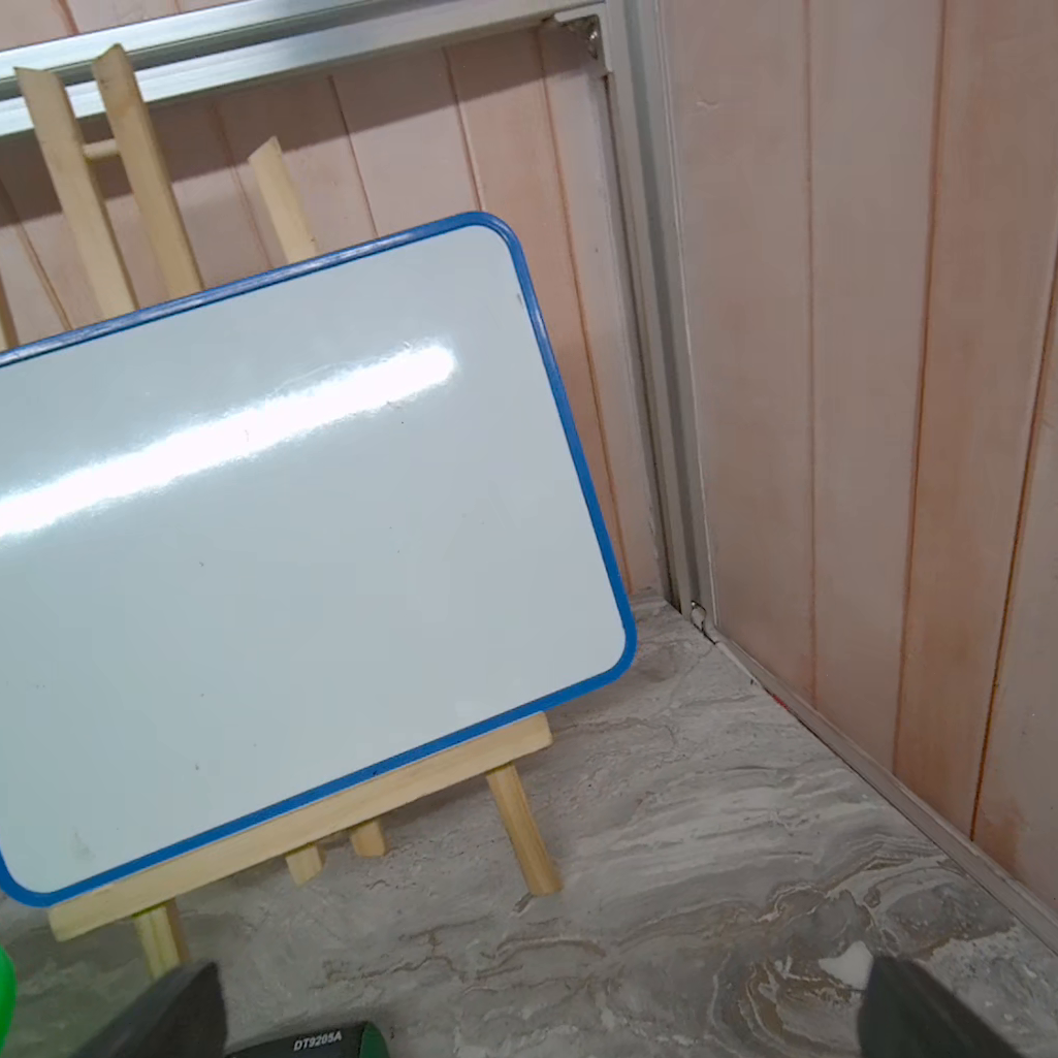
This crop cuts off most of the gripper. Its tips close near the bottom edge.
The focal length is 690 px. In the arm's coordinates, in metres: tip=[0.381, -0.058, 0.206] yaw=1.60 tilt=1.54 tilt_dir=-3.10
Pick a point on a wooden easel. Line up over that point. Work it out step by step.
Wooden easel: pixel (314, 823)
Spot straight below the gripper: below the picture
Gap right in the picture ≈ -0.137 m
Gap up in the picture ≈ 0.170 m
Picture right, in the arm's axes = (cos(yaw), sin(yaw)) = (cos(1.60), sin(1.60)) = (-0.029, 1.000)
Picture up, in the arm's axes = (-sin(yaw), cos(yaw)) = (-1.000, -0.029)
Move = gap right × picture right + gap up × picture up = -0.137 × (-0.029, 1.000) + 0.170 × (-1.000, -0.029) = (-0.166, -0.142) m
Target = tip + move = (0.381, -0.058) + (-0.166, -0.142) = (0.215, -0.200) m
Length of the move = √((-0.166)² + (-0.142)²) = 0.218 m
Lined up before moving (within 0.02 m)? 0.218 ≥ 0.02, so no
